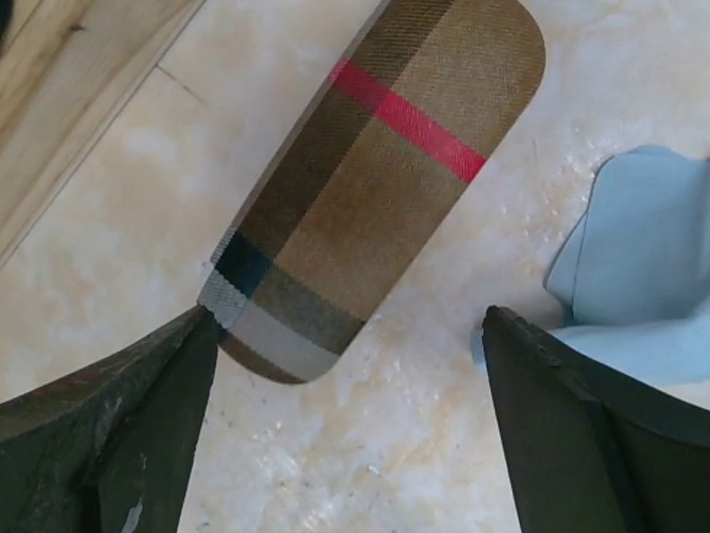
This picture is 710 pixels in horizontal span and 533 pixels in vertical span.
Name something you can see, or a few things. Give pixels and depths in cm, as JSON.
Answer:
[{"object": "case", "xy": [375, 169], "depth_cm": 18.2}, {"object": "cloth", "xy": [667, 266], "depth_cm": 18.7}]

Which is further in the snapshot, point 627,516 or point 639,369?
point 639,369

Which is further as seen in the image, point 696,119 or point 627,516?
point 696,119

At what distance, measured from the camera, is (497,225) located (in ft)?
0.701

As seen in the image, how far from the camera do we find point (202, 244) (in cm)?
24.1

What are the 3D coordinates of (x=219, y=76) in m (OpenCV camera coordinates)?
(-0.055, -0.078, 0.230)

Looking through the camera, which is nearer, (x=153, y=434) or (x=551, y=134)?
(x=153, y=434)

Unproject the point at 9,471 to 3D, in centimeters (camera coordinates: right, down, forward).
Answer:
(-3.7, 2.2, 6.3)

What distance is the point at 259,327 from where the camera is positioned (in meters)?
0.202

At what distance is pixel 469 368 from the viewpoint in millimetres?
223

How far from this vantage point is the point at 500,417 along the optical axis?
0.444 feet

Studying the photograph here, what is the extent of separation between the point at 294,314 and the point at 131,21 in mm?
123

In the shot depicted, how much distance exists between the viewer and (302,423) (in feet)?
0.791

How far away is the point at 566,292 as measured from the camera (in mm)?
209

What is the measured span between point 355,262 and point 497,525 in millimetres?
124

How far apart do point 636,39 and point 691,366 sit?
113mm

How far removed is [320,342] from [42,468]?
13.4cm

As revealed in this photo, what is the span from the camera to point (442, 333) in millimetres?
223
